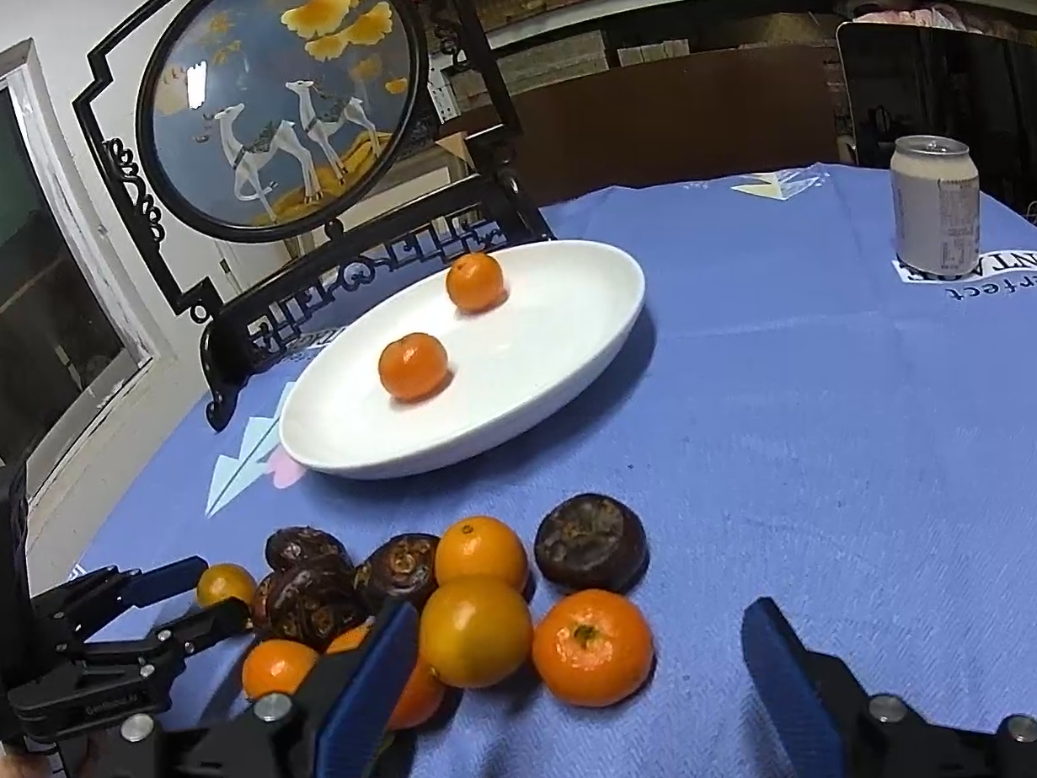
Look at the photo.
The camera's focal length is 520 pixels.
Q1. Estimate the camera's range to the white plate at x=520, y=358. Use a full sentence.
A1. Measured from the camera, the white plate at x=520, y=358 is 31.9 cm away.

Q2. From the camera's point of view, which is nearer: the large orange at x=595, y=644 or the drink can at x=937, y=184? Use a full sentence.
A2. From the camera's viewpoint, the closer of the large orange at x=595, y=644 and the drink can at x=937, y=184 is the large orange.

Q3. Would you mind estimating how wide the large orange at x=595, y=644 is? Use a full sentence.
A3. The span of the large orange at x=595, y=644 from edge to edge is 3.6 cm.

